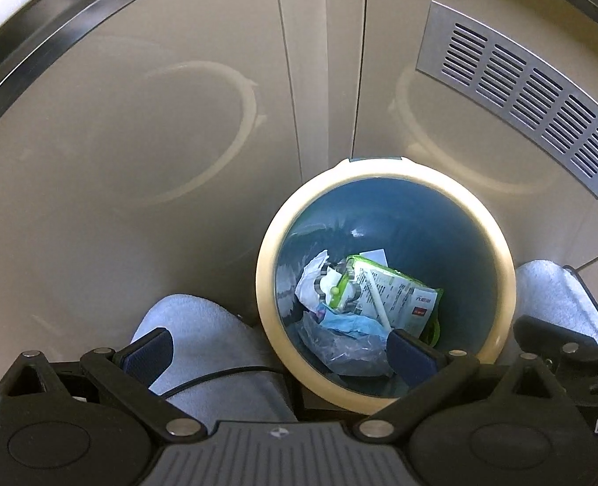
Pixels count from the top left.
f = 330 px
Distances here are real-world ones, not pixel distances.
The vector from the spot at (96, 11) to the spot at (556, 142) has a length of 37.7 centimeters.
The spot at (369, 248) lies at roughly 51.8 centimeters from the camera.
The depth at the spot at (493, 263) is 33.4 centimeters.
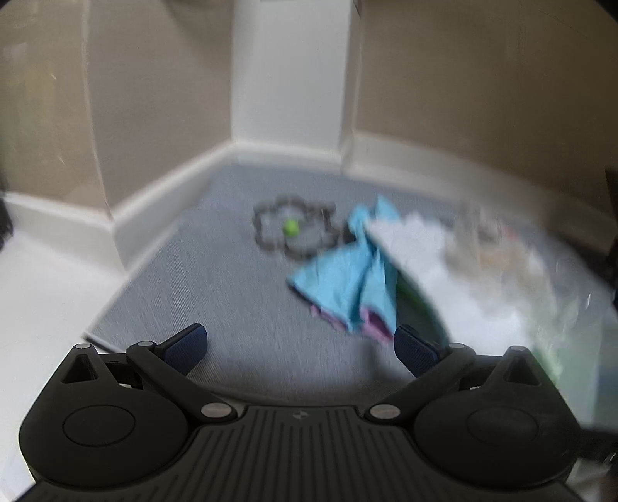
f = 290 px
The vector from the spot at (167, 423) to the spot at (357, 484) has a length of 4.2 centimeters.
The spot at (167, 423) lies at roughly 5.2 centimeters from the camera.
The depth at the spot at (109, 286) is 20.2 centimeters.
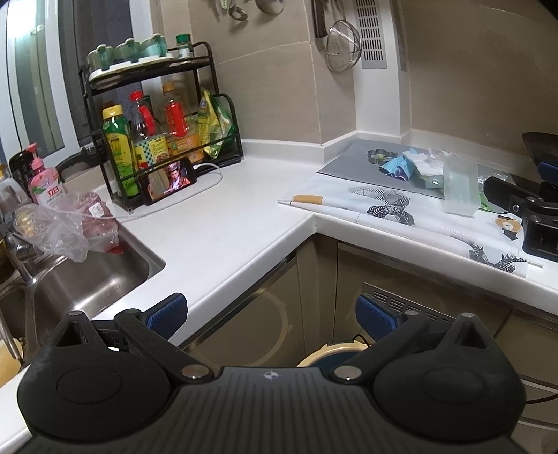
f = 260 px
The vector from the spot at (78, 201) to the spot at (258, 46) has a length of 64.0 centimeters.
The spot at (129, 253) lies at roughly 54.0 centimeters from the camera.
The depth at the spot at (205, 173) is 73.9 centimeters.
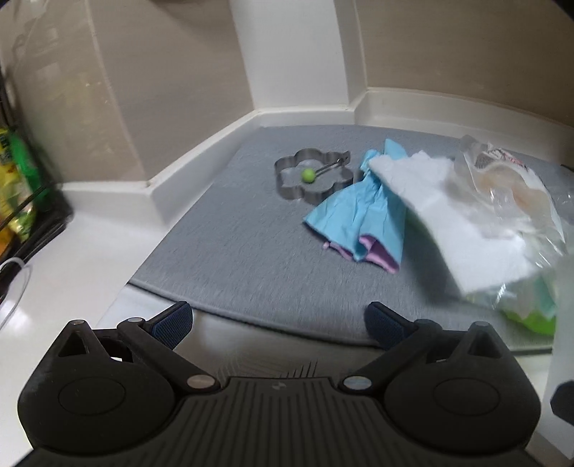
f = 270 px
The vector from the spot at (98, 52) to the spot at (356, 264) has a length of 29.0 centimeters.
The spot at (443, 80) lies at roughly 37.3 centimeters from the camera.
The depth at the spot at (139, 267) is 20.6 centimeters.
